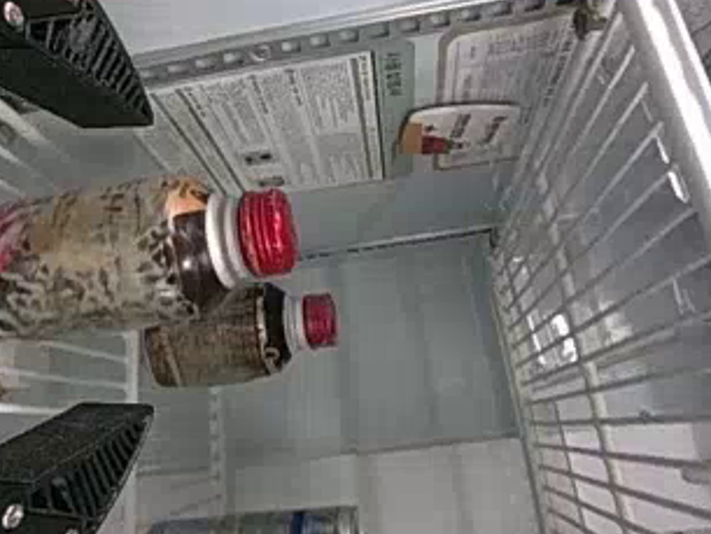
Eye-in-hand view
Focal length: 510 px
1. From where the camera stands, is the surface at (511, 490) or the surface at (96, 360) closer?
the surface at (96, 360)
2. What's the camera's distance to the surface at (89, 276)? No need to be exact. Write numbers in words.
twenty centimetres
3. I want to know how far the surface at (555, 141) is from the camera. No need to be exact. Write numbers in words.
thirty centimetres
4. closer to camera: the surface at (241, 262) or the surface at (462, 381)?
the surface at (241, 262)
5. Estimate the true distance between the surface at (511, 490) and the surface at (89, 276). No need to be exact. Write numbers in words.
thirty-nine centimetres
